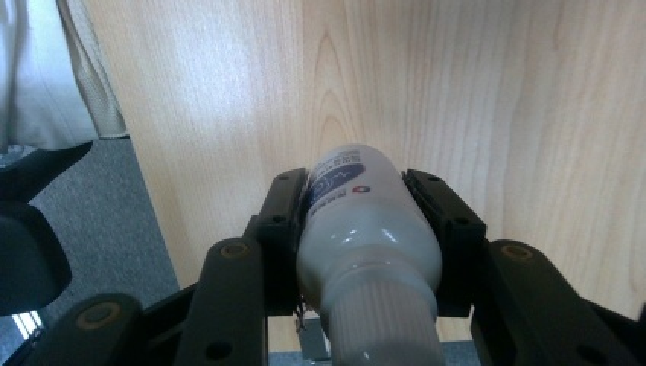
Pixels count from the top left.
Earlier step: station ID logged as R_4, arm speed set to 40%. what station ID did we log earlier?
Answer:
The station ID logged earlier was R_4.
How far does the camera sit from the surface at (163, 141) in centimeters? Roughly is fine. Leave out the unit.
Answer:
21
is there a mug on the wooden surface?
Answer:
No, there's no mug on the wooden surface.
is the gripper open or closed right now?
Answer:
Closed around a bottle
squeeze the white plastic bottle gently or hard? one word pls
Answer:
Gently
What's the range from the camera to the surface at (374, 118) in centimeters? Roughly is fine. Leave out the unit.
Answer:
20
